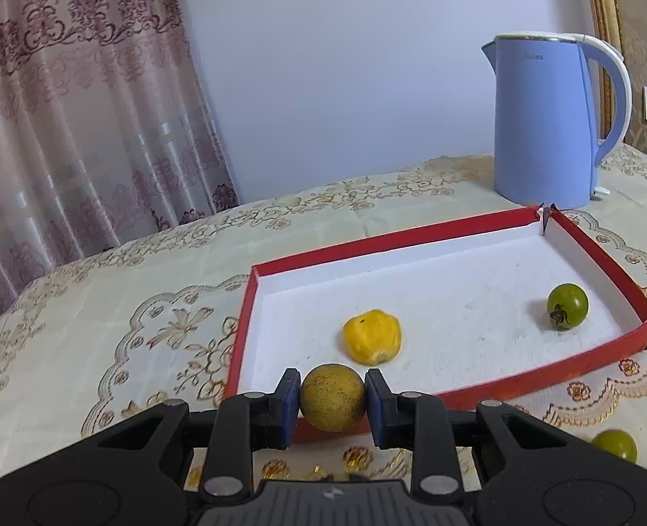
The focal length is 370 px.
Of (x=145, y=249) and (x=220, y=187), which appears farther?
(x=220, y=187)

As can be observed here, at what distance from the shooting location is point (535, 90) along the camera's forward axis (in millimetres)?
358

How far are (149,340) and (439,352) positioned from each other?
28.5 centimetres

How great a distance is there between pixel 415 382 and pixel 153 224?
103.8 centimetres

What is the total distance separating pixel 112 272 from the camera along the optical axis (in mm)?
525

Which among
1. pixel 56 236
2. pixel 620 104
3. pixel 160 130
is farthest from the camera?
pixel 160 130

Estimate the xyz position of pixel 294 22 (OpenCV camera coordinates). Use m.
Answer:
(-0.097, -0.765, 0.990)

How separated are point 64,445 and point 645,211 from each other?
728mm

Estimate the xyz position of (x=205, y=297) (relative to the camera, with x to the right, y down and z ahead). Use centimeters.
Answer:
(-13.2, 3.8, 39.7)

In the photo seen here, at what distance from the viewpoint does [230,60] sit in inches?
43.04

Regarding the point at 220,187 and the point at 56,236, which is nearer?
the point at 56,236

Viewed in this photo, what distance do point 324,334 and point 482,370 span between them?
5.16 inches

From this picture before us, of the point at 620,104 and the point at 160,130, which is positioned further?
the point at 160,130

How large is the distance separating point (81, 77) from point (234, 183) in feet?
2.37

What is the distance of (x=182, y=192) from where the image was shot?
3.912 ft

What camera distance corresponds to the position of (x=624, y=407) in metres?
0.17

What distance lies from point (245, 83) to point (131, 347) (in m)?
1.06

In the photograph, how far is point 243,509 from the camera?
0.05m

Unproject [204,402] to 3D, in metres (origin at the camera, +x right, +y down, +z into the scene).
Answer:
(-0.094, 0.108, 0.264)

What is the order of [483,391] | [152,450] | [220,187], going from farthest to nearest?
[220,187] > [483,391] > [152,450]

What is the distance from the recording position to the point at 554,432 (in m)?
0.07

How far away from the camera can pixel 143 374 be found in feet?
1.00

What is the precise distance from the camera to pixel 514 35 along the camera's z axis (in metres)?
0.34
